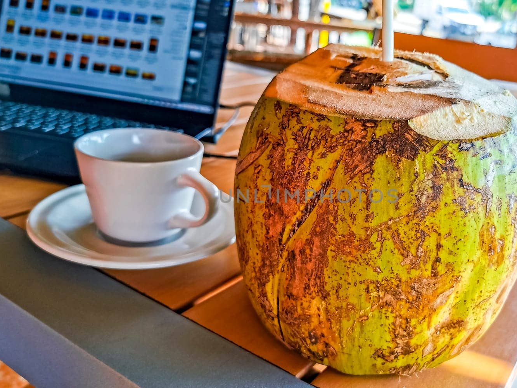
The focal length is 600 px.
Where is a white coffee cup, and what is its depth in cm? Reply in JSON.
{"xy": [143, 182], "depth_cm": 42.2}
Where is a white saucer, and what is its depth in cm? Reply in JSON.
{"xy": [92, 250], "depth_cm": 43.8}
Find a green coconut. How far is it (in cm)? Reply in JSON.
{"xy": [383, 208], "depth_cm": 31.7}
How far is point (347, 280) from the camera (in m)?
0.33
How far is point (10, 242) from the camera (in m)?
0.45
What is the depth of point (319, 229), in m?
0.33
